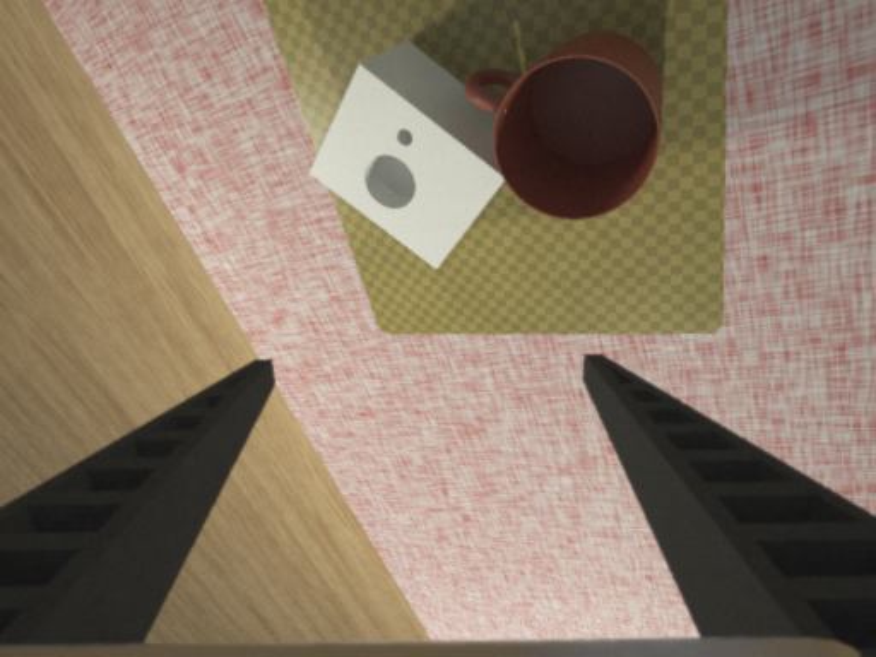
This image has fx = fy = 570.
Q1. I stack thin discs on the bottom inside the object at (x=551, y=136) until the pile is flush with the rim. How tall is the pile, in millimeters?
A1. Approximately 88 millimetres

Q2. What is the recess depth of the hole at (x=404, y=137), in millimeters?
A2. Approximately 10 millimetres

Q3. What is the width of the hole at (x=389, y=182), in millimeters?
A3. Approximately 39 millimetres

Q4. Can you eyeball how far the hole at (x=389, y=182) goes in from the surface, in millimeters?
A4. Approximately 23 millimetres

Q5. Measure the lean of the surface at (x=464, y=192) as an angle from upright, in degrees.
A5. Approximately 90°

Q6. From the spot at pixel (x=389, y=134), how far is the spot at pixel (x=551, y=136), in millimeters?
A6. Approximately 122 millimetres

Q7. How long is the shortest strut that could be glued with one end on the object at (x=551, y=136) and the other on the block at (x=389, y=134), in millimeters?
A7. Approximately 4 millimetres

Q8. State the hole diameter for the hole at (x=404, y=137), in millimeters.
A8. Approximately 11 millimetres

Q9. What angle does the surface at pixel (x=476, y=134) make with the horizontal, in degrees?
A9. Approximately 90°

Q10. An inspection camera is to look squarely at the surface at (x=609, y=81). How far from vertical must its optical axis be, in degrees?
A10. Approximately 0°

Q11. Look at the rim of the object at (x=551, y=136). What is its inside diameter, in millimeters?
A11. Approximately 92 millimetres

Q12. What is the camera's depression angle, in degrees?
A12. Approximately 49°

